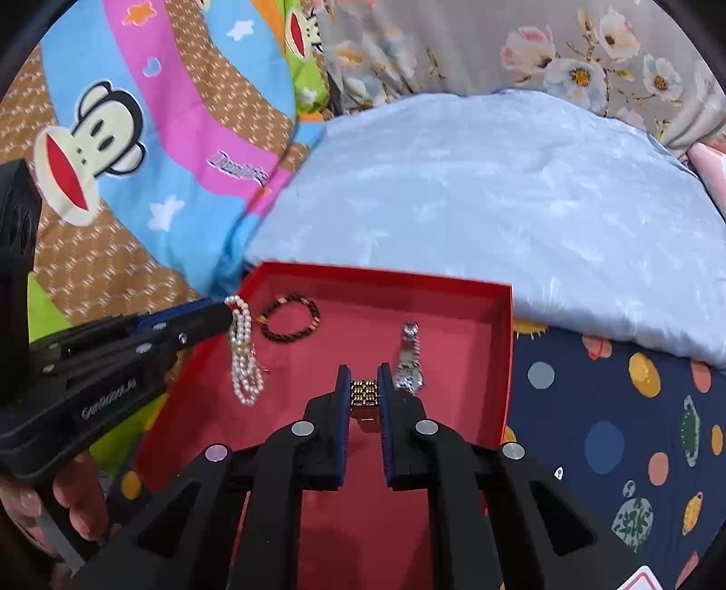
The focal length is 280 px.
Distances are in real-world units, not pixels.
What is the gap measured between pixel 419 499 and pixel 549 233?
0.274m

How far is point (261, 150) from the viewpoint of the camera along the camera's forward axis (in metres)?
0.403

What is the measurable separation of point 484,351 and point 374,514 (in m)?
0.152

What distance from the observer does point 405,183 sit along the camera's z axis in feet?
1.147

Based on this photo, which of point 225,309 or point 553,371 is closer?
point 225,309

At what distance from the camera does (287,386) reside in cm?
23.1

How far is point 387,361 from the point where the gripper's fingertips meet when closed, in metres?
0.103

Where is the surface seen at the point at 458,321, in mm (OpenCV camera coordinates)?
(84, 14, 240)

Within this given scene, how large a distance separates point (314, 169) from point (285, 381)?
0.364m

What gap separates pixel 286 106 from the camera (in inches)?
18.01

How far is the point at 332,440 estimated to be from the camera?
0.259ft

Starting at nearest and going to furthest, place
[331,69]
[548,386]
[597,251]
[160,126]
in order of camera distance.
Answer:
[548,386], [597,251], [160,126], [331,69]

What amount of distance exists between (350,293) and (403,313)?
2.10 inches

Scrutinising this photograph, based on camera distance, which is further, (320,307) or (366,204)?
(366,204)

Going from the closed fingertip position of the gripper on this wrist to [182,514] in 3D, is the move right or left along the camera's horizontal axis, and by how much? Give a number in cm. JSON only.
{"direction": "left", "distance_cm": 4.5}

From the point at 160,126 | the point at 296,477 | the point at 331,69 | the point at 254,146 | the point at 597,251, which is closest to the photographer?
the point at 296,477

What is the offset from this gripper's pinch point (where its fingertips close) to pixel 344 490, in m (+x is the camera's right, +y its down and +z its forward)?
(-0.015, 0.093, 0.036)

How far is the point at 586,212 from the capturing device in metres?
0.258

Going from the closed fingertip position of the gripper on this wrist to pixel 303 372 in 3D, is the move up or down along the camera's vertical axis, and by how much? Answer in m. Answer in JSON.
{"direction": "down", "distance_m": 0.022}

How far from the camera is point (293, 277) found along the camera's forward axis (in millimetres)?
280

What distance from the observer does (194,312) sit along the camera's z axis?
129 millimetres

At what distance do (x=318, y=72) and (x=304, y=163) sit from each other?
0.408 m

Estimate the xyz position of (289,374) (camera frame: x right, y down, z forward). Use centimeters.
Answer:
(-6.7, 6.1, 23.9)

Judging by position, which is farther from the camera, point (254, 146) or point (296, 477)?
point (254, 146)

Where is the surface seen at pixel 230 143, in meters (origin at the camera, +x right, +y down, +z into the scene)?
(-0.229, -0.277, 0.384)

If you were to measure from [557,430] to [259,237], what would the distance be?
0.372 metres

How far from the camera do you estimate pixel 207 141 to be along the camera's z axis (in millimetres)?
360
